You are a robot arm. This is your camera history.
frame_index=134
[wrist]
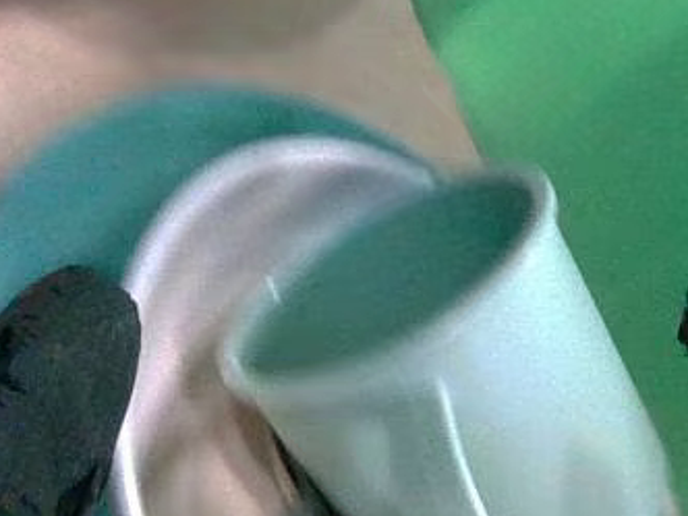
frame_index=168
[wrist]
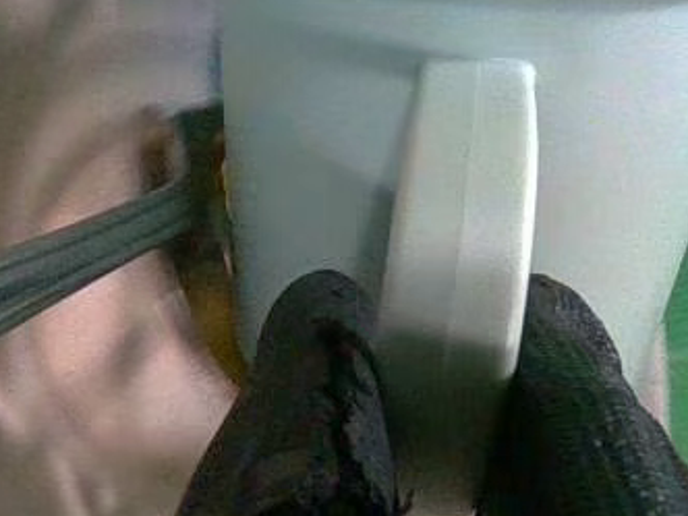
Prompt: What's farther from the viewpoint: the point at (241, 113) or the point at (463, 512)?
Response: The point at (241, 113).

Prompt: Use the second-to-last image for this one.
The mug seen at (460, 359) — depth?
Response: 14.2cm.

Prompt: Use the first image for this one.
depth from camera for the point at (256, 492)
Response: 17.9cm.

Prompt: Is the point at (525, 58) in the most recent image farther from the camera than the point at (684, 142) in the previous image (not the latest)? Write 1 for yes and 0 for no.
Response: 0

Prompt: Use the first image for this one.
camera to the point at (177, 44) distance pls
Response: 28.0cm.

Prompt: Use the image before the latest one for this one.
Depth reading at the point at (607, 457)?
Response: 16.2cm.

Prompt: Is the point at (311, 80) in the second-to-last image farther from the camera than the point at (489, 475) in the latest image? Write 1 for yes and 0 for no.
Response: 1

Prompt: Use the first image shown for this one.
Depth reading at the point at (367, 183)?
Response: 20.5cm.

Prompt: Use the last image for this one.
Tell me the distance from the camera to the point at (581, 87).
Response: 8.6cm.

